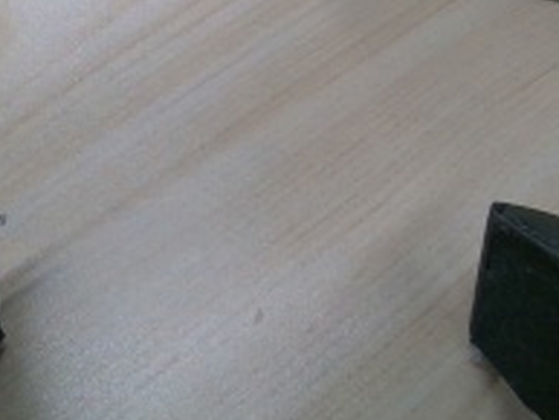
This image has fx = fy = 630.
If you measured straight from the spot at (285,192) to the spot at (163,39) with a ruler, what would you get?
4.4 cm
Measure how much further back the spot at (163,39) is relative to the spot at (554,418).
4.9 cm
How far is the spot at (70,375) from where the picture was taken?
9.6 cm
How far back from the lens is the spot at (97,372)?
9.7 cm
Estimate how far from the lens the spot at (91,285) is.
10.4 cm
